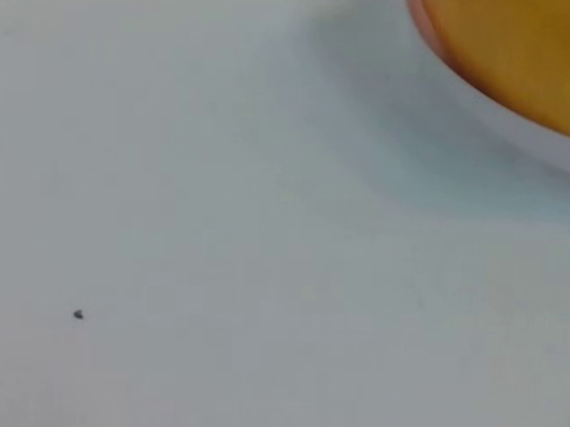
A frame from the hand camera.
Find the distance between the surface at (182,415) and the camera.
Options: 26.1cm | 17.9cm
-> 26.1cm
Find the distance between the surface at (373,242) and the camera.
Options: 29.9cm | 55.8cm
-> 29.9cm
Find the distance between the surface at (67,371) and the camera.
Options: 89.5cm | 27.2cm | 49.4cm
-> 27.2cm
Find the distance between the surface at (401,156) and the camera.
Options: 17.0cm | 32.5cm | 61.9cm
-> 32.5cm
